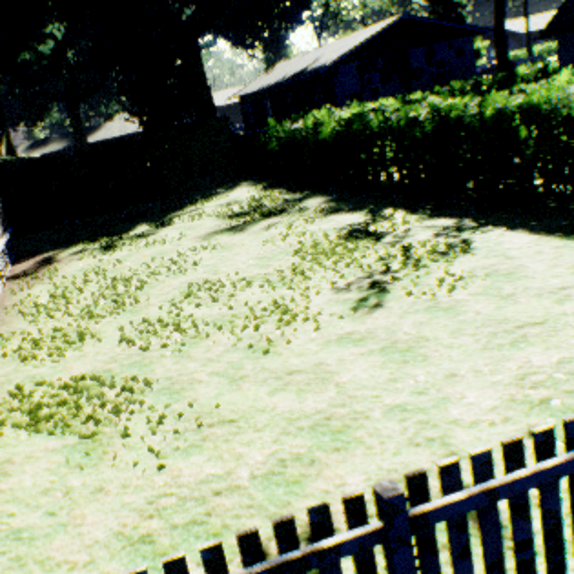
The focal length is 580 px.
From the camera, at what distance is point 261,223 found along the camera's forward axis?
17196 mm

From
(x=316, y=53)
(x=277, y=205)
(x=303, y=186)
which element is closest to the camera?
(x=277, y=205)

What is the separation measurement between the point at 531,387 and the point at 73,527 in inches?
185

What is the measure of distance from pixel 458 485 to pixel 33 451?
16.8ft

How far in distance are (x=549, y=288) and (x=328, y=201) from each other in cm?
1015

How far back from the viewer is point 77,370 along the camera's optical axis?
28.6 feet

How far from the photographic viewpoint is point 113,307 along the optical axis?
11.4 metres

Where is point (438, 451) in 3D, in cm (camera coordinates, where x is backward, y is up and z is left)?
(-568, -146, -129)

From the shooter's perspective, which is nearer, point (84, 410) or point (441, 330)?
point (84, 410)

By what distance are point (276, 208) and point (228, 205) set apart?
11.1ft

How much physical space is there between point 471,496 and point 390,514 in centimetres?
50

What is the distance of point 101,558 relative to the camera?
479cm

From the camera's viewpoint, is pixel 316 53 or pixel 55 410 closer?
pixel 55 410

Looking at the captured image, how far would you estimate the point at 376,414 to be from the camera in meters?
6.40

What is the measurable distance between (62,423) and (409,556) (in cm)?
521

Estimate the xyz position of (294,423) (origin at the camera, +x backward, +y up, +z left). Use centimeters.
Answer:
(-643, -145, -3)

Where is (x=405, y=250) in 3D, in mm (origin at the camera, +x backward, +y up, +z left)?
(-11783, 717, -2146)

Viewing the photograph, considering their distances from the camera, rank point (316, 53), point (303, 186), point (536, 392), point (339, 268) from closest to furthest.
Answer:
point (536, 392) < point (339, 268) < point (303, 186) < point (316, 53)

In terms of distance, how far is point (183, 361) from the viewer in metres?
8.44

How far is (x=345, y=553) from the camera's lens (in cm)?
319

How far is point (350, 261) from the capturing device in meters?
11.7

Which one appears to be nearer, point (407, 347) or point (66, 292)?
point (407, 347)

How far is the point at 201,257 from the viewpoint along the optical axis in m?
14.3
